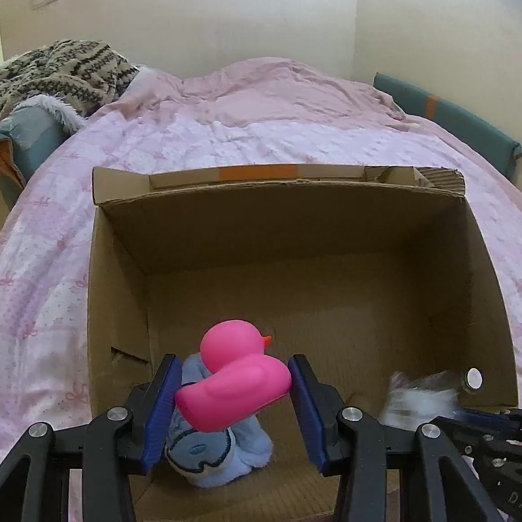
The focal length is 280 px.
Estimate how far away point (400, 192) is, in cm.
16.5
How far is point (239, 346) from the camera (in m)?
0.11
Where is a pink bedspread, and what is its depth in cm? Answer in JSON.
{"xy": [263, 109], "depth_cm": 86.2}
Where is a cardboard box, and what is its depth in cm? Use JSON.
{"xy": [366, 270], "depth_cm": 25.0}
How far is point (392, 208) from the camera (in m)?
0.18
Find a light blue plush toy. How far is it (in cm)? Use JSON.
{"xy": [210, 460], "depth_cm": 13.8}
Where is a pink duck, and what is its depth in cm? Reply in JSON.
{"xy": [248, 380], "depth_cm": 9.6}
